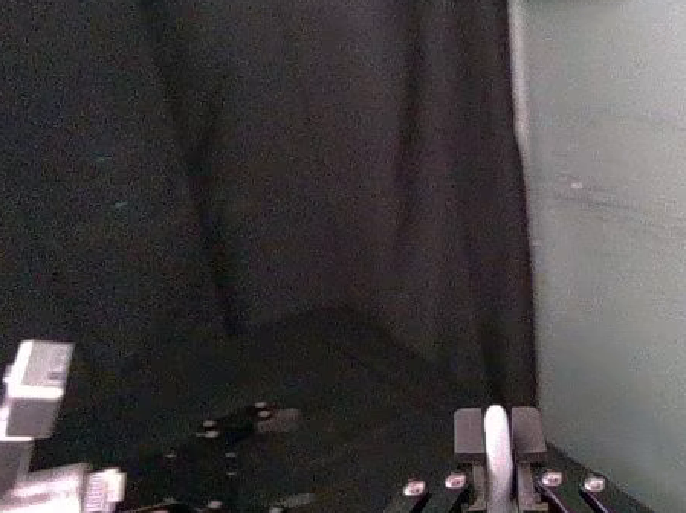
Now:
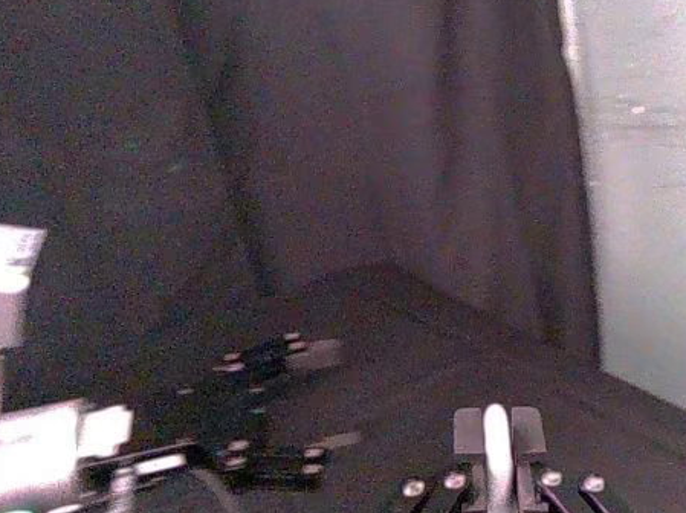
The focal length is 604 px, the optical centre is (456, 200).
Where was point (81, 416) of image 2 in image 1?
[85, 478]
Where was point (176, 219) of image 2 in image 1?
[152, 264]
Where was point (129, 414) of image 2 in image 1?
[122, 476]
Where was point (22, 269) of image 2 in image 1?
[58, 382]
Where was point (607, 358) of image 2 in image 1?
[542, 397]
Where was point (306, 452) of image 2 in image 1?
[269, 510]
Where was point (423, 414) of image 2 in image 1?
[369, 464]
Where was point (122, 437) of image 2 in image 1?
[119, 496]
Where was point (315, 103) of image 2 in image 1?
[287, 161]
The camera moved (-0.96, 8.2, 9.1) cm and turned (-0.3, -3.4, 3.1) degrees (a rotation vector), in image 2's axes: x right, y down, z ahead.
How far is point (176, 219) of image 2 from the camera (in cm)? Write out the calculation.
Same point in image 1: (152, 264)
Lens distortion: small
Corrected for the turn = (152, 264) rotated by (0.3, 3.4, -3.1) degrees = (199, 274)
Parallax in y = 274 − 219 = 55 px
Pixels from centre = 274 − 200 = 74 px
Depth = (focal length × move down − pixels from centre × move ahead) / parallax = (604 × 8.2 − 74 × 9.1) / 55 = (4952.8 − 673.4) / 55 = 4279.4 / 55 = 77.8 cm
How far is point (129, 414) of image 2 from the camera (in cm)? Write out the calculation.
Same point in image 1: (122, 476)
Lens distortion: small
Corrected for the turn = (122, 476) rotated by (0.3, 3.4, -3.1) degrees = (183, 480)
Parallax in y = 480 − 414 = 66 px
Pixels from centre = 480 − 200 = 280 px
Depth = (focal length × move down − pixels from centre × move ahead) / parallax = (604 × 8.2 − 280 × 9.1) / 66 = (4952.8 − 2548) / 66 = 2404.8 / 66 = 36.4 cm
